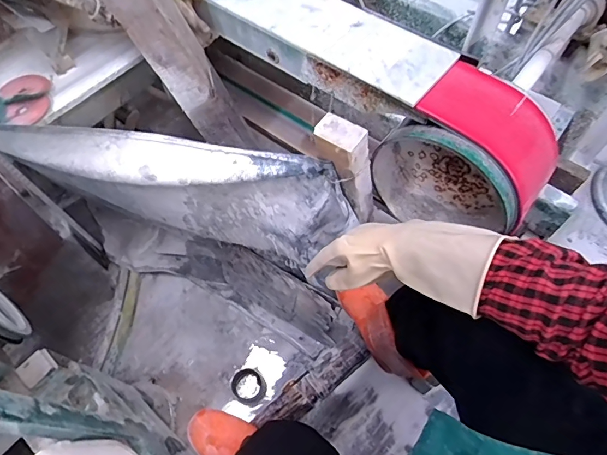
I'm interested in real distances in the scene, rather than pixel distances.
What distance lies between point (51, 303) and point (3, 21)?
2.594ft

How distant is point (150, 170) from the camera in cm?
72.7

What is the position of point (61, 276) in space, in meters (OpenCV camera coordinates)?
(-0.738, 0.151, 1.265)

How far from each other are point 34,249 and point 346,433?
1013 millimetres

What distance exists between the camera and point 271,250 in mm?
1076

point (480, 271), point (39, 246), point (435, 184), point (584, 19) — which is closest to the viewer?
point (480, 271)

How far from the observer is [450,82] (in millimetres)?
658

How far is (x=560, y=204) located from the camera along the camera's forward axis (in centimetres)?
85.8

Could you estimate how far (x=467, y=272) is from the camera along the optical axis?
0.395m

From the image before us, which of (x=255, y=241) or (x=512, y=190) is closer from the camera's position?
(x=512, y=190)

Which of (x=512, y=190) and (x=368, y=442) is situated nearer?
(x=512, y=190)

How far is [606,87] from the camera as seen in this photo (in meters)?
1.019

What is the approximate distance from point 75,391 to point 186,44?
680 millimetres

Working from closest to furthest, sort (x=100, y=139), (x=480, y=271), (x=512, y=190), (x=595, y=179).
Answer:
1. (x=480, y=271)
2. (x=512, y=190)
3. (x=100, y=139)
4. (x=595, y=179)

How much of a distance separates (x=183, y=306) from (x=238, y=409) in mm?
344

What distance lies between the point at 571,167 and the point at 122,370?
4.076 ft

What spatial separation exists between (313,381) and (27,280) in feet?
2.955

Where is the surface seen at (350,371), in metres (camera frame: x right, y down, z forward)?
(0.093, 0.289, 0.829)

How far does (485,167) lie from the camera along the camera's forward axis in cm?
60.8

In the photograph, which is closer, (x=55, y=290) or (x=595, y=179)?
(x=55, y=290)

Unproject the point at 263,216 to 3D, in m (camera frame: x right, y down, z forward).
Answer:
(-0.089, -0.023, 0.914)

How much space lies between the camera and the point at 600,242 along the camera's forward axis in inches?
51.34

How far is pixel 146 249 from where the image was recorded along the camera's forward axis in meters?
1.249
